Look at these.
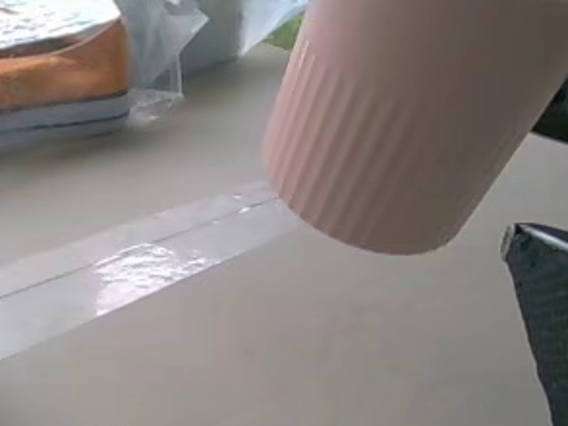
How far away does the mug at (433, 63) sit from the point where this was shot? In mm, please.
Approximately 208mm.

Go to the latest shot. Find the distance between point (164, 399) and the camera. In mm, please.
Approximately 274mm.

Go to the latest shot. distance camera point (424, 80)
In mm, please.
Approximately 212mm.

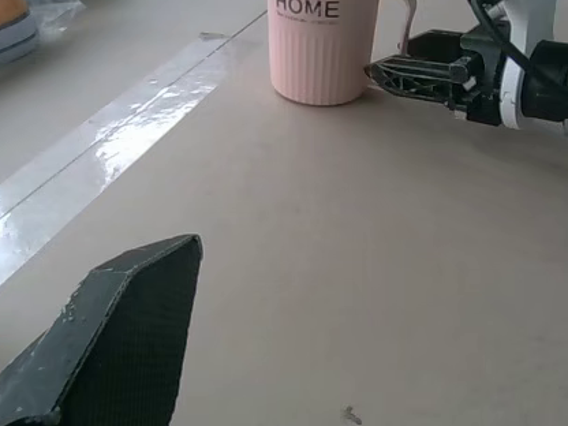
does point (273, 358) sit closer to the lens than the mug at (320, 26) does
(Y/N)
Y.

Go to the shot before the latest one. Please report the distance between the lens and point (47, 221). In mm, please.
Approximately 384mm.

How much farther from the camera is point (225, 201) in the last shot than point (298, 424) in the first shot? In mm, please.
44mm.

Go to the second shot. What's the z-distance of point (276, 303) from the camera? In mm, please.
Approximately 258mm.

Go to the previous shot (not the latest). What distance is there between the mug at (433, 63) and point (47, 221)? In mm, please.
Approximately 242mm.

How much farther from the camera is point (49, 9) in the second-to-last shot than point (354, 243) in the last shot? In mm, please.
206mm.

